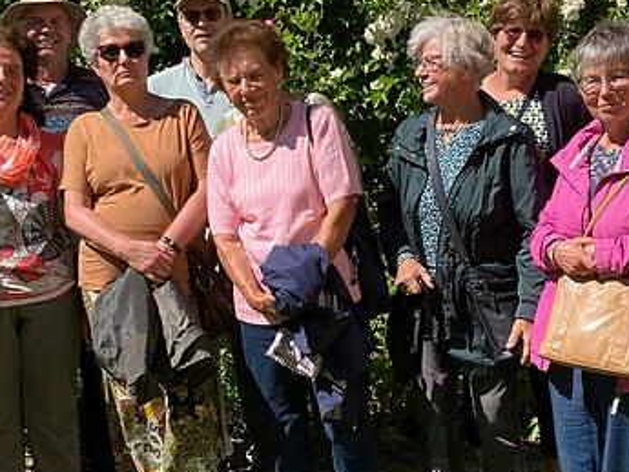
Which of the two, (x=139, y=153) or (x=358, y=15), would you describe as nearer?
(x=139, y=153)

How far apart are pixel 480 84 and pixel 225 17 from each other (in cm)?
124

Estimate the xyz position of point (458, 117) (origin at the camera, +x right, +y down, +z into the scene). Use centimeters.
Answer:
(48, -39, 369)

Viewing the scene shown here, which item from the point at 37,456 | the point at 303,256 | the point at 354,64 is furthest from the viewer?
the point at 354,64

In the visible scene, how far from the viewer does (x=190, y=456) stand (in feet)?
13.1

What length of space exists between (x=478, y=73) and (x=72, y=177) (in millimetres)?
1434

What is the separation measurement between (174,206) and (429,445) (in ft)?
4.00

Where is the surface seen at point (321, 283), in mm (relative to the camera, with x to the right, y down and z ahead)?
(23, 152, 3558)

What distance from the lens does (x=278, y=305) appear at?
3562mm

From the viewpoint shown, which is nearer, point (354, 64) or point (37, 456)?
point (37, 456)

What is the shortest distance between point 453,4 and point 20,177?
304 centimetres

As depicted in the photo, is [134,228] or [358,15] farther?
[358,15]

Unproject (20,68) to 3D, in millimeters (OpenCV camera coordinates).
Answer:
(-1049, -599, 3933)

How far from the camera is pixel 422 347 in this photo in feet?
12.6

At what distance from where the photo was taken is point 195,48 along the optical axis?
175 inches

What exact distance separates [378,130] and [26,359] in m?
2.82

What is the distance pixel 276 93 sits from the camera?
3.67 meters

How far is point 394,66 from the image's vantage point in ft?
20.2

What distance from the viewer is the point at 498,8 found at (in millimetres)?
3808

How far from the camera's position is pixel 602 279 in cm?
323

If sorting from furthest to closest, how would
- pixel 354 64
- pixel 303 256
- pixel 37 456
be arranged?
pixel 354 64, pixel 37 456, pixel 303 256

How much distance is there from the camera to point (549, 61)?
614 cm

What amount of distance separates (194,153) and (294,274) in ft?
2.19
